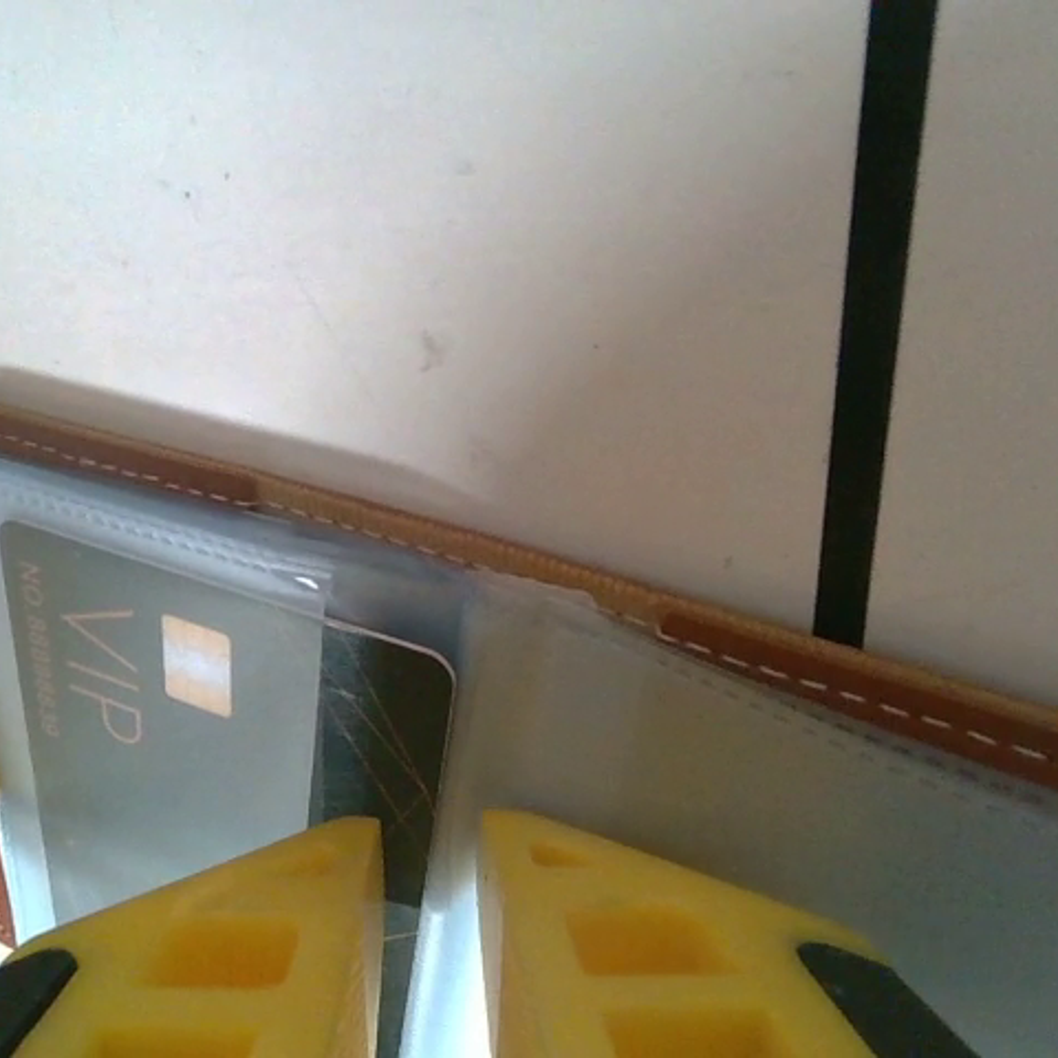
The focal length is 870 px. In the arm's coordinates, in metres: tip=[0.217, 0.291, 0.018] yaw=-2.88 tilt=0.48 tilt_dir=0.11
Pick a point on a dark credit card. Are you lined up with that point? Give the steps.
Dark credit card: pixel (378, 728)
Where the gripper would land: (430, 859)
Offset right in the image ≈ -0.005 m
Offset up in the image ≈ 0.016 m
Image right, in the arm's axes = (cos(yaw), sin(yaw)) = (cos(-2.88), sin(-2.88)) = (-0.966, -0.259)
Image up, in the arm's axes = (-sin(yaw), cos(yaw)) = (0.259, -0.966)
Move = offset right × image right + offset up × image up = -0.005 × (-0.966, -0.259) + 0.016 × (0.259, -0.966) = (0.009, -0.014) m
Goal = tip + move = (0.217, 0.291) + (0.009, -0.014) = (0.226, 0.277) m
Length of the move = √(0.009² + (-0.014)²) = 0.017 m
Lined up (within 0.02 m)? 0.017 < 0.02, so yes
